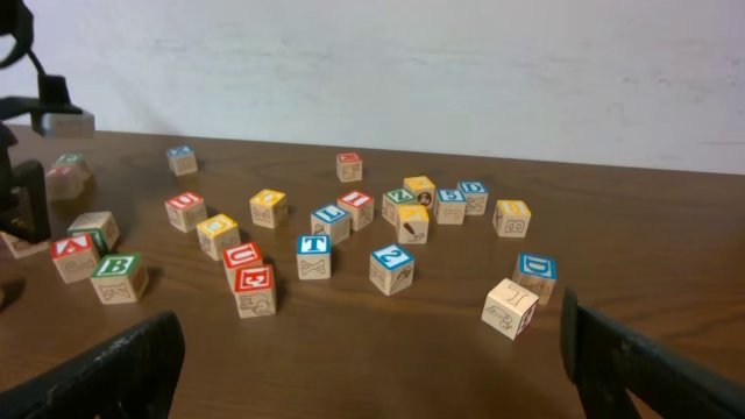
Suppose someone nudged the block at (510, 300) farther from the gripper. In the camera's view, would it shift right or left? right
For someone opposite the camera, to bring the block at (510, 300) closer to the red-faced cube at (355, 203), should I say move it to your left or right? right
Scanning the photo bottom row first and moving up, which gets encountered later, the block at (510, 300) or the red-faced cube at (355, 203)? the red-faced cube
